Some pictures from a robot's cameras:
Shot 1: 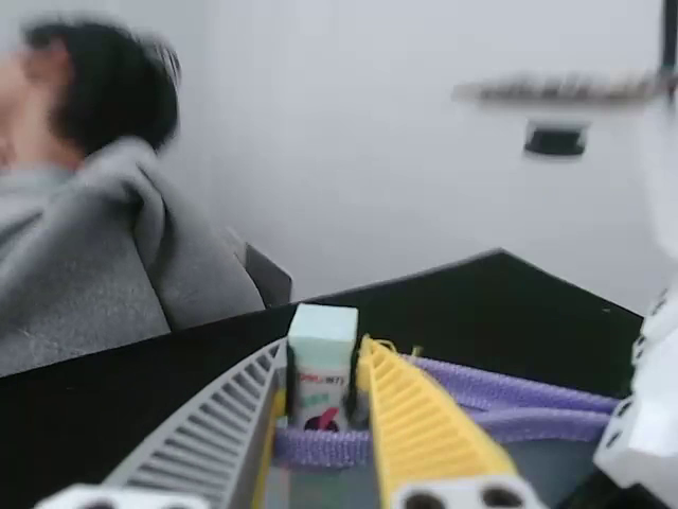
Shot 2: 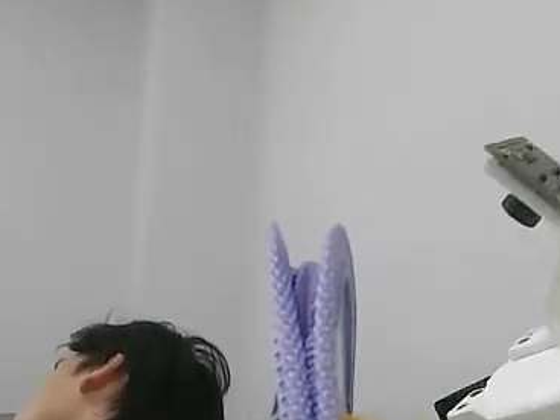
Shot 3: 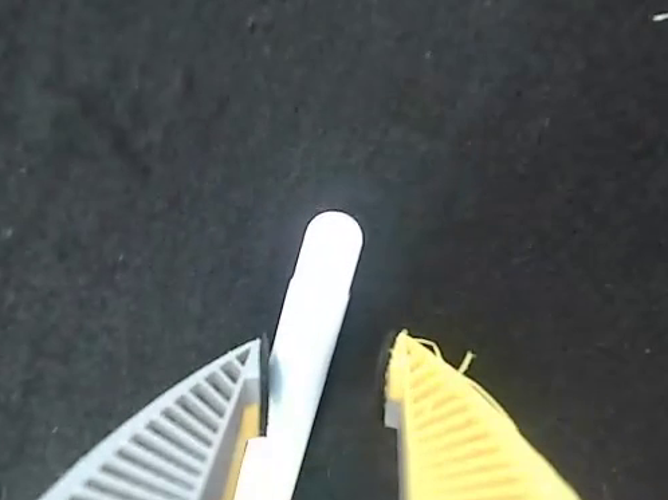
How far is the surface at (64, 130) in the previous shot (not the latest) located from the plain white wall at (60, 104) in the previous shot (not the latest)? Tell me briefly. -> I'd say 6.9cm.
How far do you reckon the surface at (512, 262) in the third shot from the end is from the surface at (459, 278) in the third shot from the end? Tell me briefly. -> 5.6cm
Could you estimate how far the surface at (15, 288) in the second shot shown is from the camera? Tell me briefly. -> I'd say 185.7cm.
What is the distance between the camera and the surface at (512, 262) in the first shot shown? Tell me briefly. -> Estimated at 39.0cm.
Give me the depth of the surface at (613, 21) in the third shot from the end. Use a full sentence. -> The camera is 53.0cm from the surface at (613, 21) in the third shot from the end.
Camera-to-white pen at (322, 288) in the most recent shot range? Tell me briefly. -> 12.4cm or so.
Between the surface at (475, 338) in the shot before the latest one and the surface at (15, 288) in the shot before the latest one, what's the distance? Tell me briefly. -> It comes to 129.6cm.
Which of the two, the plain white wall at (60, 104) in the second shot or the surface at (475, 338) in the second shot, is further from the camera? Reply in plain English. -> Probably the plain white wall at (60, 104) in the second shot.
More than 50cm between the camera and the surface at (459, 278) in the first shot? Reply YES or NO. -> NO
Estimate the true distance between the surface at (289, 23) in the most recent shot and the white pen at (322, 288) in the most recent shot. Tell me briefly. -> approx 5.2cm
